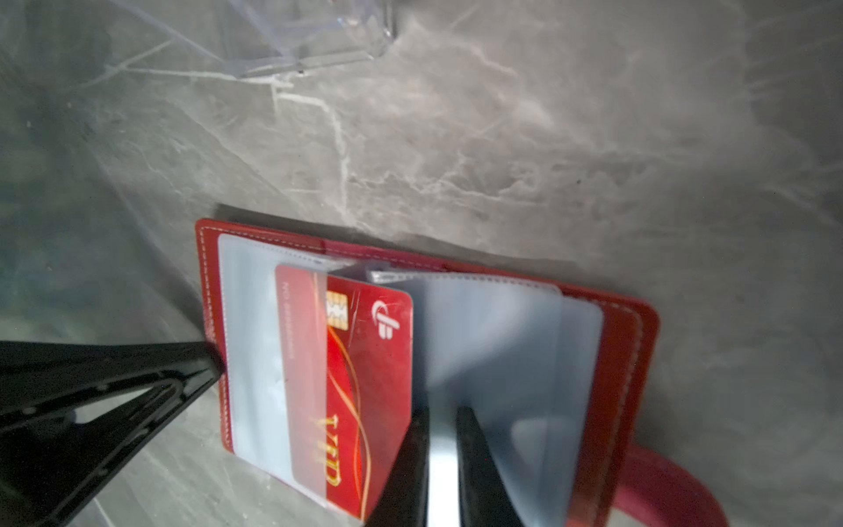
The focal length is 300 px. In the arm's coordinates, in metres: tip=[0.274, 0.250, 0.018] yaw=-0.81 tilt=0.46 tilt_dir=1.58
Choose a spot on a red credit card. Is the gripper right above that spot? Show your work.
Red credit card: at (369, 365)
Spot straight below the gripper: (445, 406)
Offset right in the image ≈ -0.017 m
Offset up in the image ≈ 0.021 m
Image right, in the arm's axes = (cos(yaw), sin(yaw)) = (cos(-0.81), sin(-0.81)) = (0.689, -0.724)
Image up, in the arm's axes = (-sin(yaw), cos(yaw)) = (0.724, 0.689)
Move = offset right · image right + offset up · image up = -0.017 · (0.689, -0.724) + 0.021 · (0.724, 0.689) = (0.003, 0.027) m
Goal = tip + move = (0.274, 0.250) + (0.003, 0.027) = (0.277, 0.277) m
Distance to move = √(0.003² + 0.027²) = 0.027 m
Lined up (within 0.02 m)? 0.027 ≥ 0.02, so no
